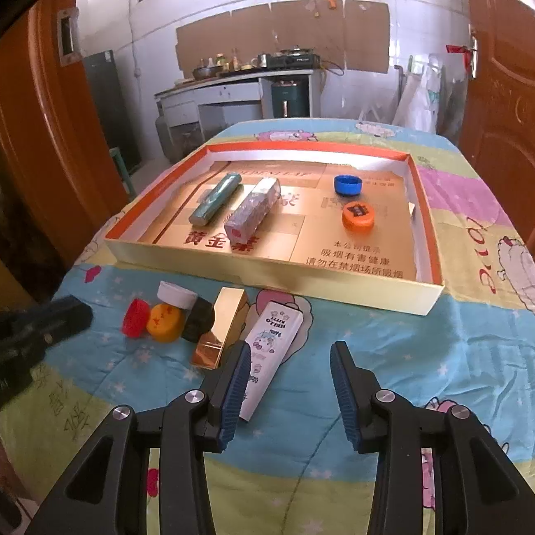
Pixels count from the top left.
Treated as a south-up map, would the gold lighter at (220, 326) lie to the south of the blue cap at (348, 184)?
no

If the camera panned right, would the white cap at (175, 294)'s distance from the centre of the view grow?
yes

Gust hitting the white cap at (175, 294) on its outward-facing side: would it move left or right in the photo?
right

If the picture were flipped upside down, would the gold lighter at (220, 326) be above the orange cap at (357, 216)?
yes

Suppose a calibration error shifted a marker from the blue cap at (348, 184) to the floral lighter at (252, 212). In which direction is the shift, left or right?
left

